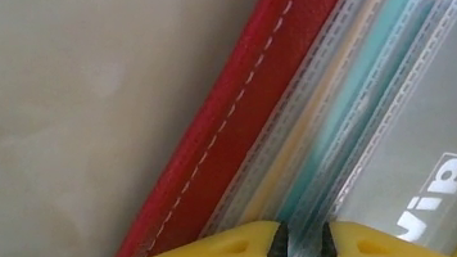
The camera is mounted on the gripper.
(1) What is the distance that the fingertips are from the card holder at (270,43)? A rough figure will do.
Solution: 4 cm.
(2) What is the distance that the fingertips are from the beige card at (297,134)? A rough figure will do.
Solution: 3 cm.
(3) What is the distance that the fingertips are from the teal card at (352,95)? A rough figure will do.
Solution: 3 cm.
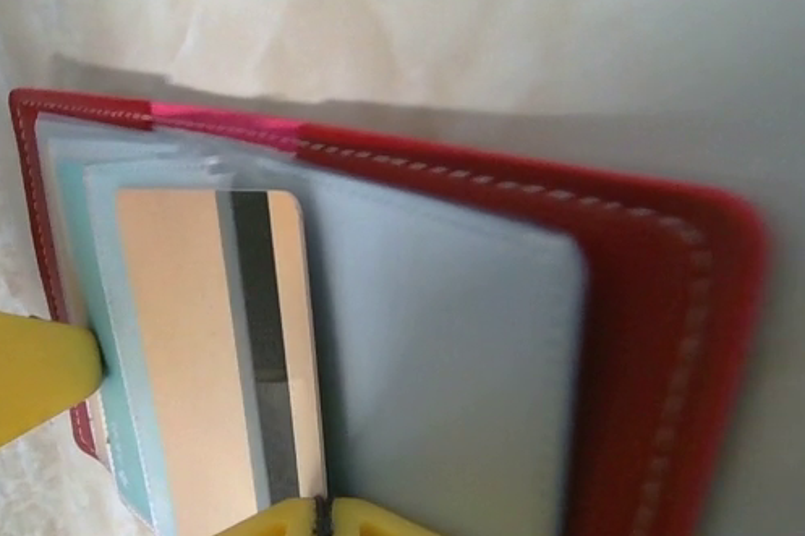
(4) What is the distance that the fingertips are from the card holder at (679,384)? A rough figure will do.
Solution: 5 cm.
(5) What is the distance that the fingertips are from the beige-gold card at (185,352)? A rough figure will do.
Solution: 4 cm.
